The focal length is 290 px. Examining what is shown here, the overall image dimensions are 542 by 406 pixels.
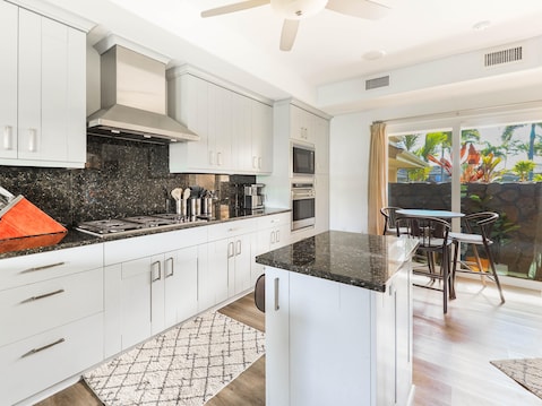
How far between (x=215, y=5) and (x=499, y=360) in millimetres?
3311

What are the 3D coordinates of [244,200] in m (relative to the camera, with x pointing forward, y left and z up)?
(3.85, 0.35, 0.03)

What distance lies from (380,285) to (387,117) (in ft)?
12.7

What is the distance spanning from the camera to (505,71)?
122 inches

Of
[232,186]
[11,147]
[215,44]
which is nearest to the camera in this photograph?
[11,147]

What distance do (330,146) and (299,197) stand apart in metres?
1.27

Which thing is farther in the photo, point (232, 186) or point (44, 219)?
point (232, 186)

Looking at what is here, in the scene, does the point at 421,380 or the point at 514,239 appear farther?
the point at 514,239

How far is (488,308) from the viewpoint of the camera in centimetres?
303

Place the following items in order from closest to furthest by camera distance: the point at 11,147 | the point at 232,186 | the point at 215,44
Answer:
1. the point at 11,147
2. the point at 215,44
3. the point at 232,186

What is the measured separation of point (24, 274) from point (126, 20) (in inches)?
68.3

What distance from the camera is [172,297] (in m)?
2.31

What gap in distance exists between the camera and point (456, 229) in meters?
4.01

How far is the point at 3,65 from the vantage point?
1.62m

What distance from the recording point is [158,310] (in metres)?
2.21

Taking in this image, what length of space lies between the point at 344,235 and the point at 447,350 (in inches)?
49.8

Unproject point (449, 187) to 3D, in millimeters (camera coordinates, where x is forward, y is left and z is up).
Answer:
(4059, -2344, 209)

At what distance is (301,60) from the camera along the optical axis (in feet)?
11.2

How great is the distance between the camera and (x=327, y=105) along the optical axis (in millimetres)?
4186

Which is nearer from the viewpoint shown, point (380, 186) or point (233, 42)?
point (233, 42)

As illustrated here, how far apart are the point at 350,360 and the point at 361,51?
3074 millimetres

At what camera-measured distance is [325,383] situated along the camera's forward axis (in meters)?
1.23

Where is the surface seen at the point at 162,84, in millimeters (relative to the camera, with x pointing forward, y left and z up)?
(2560, 971, 1056)
